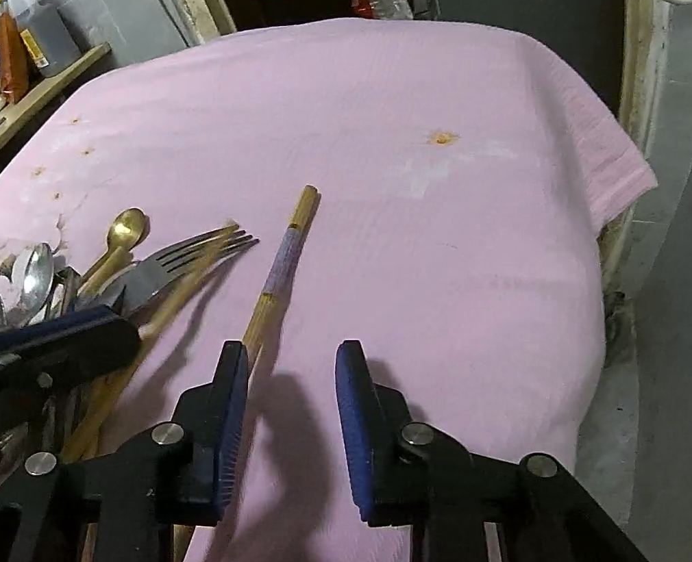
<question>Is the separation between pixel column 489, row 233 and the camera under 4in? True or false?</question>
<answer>False</answer>
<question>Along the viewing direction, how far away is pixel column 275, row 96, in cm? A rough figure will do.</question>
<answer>25cm</answer>
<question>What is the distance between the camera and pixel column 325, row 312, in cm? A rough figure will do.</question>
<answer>15cm</answer>
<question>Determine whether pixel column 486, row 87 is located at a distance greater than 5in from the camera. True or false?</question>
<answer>True</answer>
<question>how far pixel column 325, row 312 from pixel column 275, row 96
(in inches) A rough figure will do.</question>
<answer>7in</answer>
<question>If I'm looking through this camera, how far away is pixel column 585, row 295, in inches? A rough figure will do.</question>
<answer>5in</answer>
